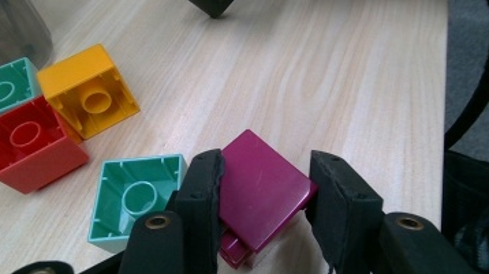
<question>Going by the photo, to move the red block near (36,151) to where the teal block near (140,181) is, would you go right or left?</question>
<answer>right</answer>
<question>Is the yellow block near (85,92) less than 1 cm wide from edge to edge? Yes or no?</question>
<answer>No.</answer>
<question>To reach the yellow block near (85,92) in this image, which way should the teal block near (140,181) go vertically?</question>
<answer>up</answer>
